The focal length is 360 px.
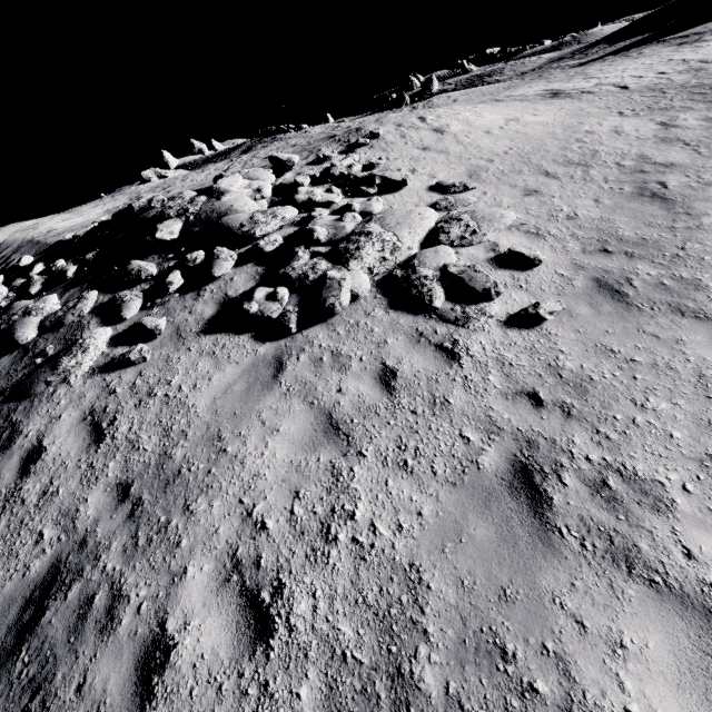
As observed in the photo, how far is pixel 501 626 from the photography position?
308 centimetres

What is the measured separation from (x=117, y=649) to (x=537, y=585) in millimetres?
4167

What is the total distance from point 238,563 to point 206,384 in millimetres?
3164

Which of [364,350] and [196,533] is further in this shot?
[364,350]

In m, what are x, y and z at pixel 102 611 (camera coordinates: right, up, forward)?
(-2.78, -2.80, 3.91)

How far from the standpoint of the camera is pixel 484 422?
4715mm

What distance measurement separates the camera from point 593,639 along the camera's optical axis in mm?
2869

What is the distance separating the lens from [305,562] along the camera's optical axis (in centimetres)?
384

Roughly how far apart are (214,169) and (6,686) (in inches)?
1214

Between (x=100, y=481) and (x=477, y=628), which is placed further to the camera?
(x=100, y=481)

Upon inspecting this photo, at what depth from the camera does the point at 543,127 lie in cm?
1283

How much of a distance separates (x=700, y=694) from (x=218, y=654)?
387cm

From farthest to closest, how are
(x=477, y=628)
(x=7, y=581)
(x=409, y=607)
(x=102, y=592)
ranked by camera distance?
(x=7, y=581)
(x=102, y=592)
(x=409, y=607)
(x=477, y=628)

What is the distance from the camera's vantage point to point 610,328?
543cm

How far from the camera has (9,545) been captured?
4.79 meters

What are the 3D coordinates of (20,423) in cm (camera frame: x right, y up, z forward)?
(-599, -120, 636)

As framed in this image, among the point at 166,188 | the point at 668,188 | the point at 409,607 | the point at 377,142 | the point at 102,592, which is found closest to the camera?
the point at 409,607

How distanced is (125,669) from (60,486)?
3.02 m

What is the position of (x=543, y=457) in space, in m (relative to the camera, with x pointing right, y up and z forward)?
(2.20, -1.20, 4.18)

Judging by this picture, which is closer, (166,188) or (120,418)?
(120,418)

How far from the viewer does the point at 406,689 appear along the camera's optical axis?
295 centimetres

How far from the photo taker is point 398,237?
25.4 feet

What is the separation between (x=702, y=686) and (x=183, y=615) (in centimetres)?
442
